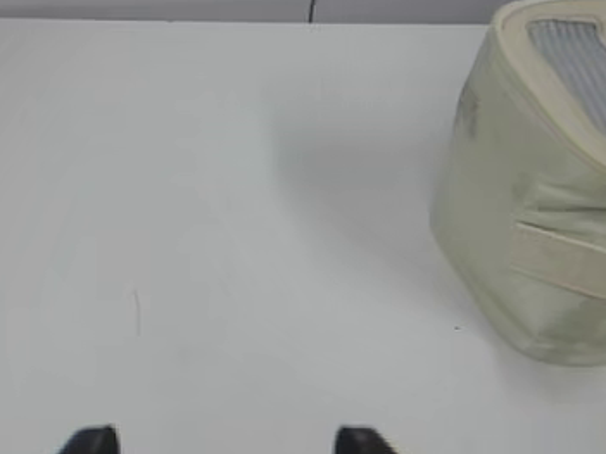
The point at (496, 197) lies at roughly 47.2 centimeters from the camera.
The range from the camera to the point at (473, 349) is 49.1 centimeters.
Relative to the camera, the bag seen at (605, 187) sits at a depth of 40.7 centimeters.
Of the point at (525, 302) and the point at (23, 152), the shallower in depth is the point at (525, 302).
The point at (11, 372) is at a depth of 44.3 centimeters.
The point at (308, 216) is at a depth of 56.0 centimeters.
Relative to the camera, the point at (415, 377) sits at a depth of 47.2 centimeters.
